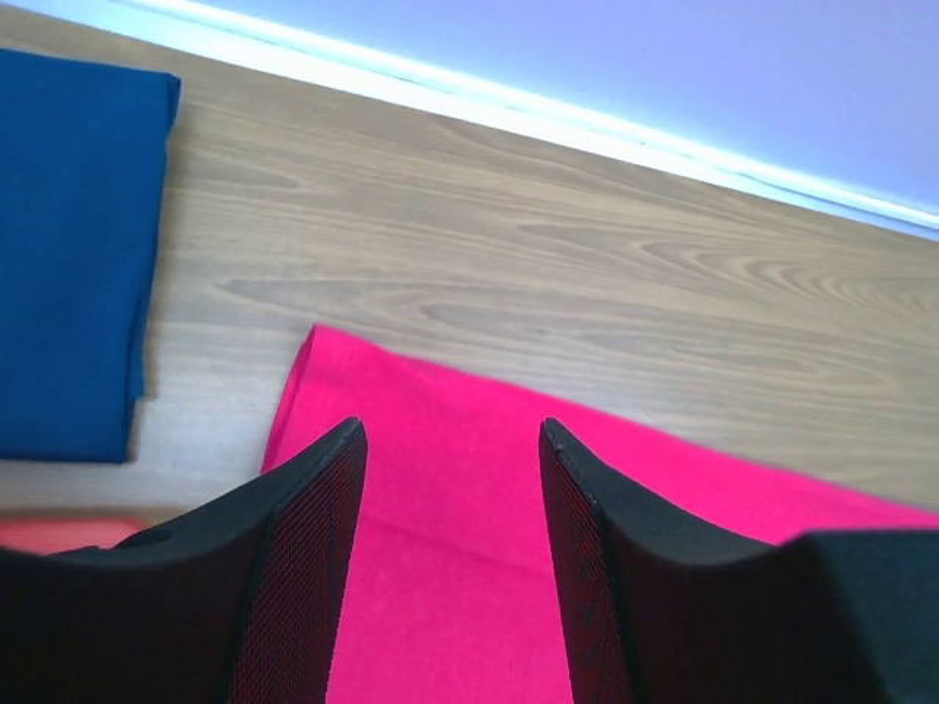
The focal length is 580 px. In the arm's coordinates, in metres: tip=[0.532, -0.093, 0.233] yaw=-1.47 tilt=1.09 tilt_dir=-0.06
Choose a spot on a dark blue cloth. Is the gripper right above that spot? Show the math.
Dark blue cloth: at (82, 125)
Going straight down, the gripper lands at: (363, 453)
Offset right in the image: about -0.159 m
Offset up in the image: about 0.171 m
Image right, in the arm's axes = (cos(yaw), sin(yaw)) = (cos(-1.47), sin(-1.47)) = (0.101, -0.995)
Image up, in the arm's axes = (-sin(yaw), cos(yaw)) = (0.995, 0.101)
Move = offset right * image right + offset up * image up = -0.159 * (0.101, -0.995) + 0.171 * (0.995, 0.101) = (0.154, 0.175) m
Target = tip + move = (0.532, -0.093) + (0.154, 0.175) = (0.686, 0.082) m
Length of the move = sqrt(0.154^2 + 0.175^2) = 0.233 m
Lined up (within 0.02 m)? 0.233 >= 0.02, so no
